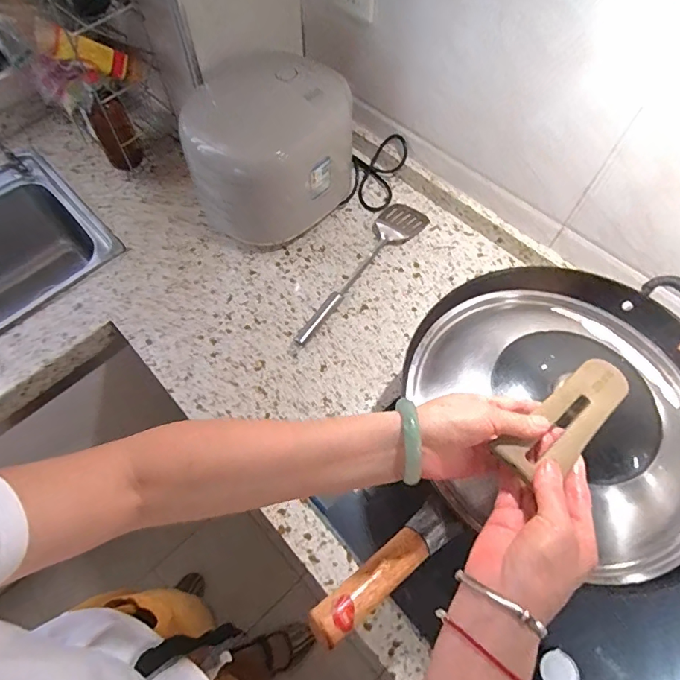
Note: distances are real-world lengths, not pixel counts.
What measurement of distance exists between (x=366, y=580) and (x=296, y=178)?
1.838ft

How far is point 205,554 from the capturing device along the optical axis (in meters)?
1.26

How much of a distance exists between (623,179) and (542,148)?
0.374ft

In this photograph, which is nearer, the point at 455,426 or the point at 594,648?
the point at 455,426

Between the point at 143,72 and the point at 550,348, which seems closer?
the point at 550,348

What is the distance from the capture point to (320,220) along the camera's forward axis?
0.83m

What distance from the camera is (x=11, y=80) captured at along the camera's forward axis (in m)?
0.87

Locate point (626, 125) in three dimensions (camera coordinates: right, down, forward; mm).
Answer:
(334, -252, 565)

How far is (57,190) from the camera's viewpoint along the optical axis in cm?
86.5

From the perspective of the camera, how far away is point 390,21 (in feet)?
2.37

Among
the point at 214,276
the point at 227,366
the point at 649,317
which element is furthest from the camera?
the point at 214,276

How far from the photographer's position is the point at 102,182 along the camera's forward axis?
2.876 feet

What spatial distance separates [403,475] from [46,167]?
0.97 m

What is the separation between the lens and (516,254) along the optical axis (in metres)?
0.78

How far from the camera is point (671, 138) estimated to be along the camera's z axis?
0.54 metres

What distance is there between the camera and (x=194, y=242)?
2.664 ft

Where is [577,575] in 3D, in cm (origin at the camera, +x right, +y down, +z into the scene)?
(15.6, 15.7, 31.7)

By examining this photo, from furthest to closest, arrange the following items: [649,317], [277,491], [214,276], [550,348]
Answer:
1. [214,276]
2. [649,317]
3. [550,348]
4. [277,491]

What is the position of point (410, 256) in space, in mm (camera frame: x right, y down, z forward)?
(120, -145, 802)

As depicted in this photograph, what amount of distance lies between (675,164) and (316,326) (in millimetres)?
488

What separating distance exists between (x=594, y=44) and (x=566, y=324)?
317mm

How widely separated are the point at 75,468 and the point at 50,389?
564mm

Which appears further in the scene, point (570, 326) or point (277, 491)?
point (570, 326)
